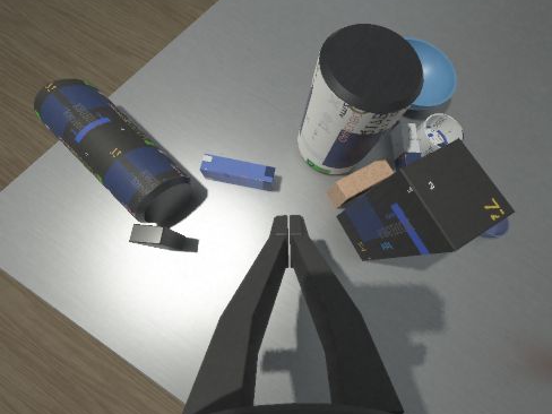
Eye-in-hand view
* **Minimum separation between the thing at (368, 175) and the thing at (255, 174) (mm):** 56
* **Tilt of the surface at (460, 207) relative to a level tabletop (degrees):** 0
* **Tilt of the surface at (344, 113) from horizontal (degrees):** 90
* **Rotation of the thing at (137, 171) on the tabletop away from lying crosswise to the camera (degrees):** 44
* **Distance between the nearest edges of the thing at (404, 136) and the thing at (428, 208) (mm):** 40
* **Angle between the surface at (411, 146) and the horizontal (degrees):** 0
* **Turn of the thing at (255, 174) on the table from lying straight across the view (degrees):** 10
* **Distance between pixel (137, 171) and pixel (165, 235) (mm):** 53
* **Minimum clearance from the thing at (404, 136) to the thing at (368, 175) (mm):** 25
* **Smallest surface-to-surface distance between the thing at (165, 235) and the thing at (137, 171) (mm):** 6
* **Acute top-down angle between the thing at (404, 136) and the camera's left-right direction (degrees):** 90
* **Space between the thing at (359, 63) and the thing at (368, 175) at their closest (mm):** 9
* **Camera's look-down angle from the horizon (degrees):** 75
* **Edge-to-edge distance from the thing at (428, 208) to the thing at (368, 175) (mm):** 7
